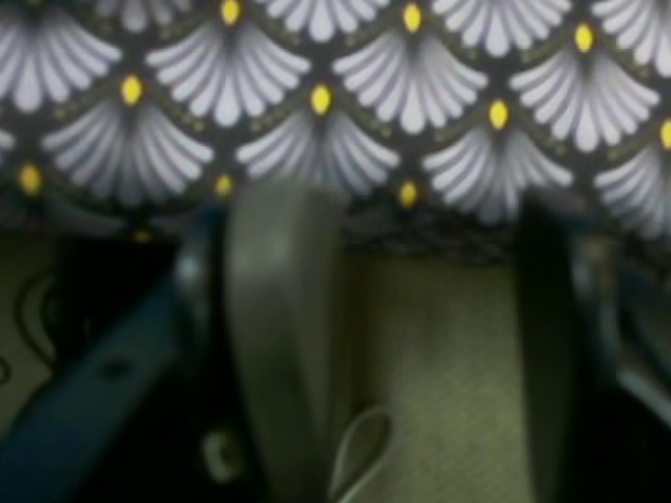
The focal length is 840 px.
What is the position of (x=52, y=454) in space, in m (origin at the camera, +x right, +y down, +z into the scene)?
(-0.024, 0.018, 0.074)

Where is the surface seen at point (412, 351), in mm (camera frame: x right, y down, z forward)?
(92, 117, 966)

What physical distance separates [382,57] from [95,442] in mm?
124

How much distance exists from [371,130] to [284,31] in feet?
0.094

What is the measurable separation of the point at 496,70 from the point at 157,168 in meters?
0.074

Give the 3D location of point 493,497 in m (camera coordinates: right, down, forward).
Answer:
(0.185, 0.287, 0.942)

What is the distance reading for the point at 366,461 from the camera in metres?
0.944

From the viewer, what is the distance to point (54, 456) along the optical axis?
7.4 cm

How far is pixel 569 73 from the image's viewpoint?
0.595 ft

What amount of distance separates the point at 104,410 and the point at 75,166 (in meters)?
0.105

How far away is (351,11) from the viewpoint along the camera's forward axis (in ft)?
0.598

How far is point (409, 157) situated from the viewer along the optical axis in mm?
177

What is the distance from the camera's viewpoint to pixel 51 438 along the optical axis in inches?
3.00

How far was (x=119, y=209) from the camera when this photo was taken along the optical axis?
0.181 m

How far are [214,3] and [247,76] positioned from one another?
1.8cm

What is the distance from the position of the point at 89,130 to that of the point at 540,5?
0.326 feet

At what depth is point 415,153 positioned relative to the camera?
0.177 metres

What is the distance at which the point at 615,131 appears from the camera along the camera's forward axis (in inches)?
7.06
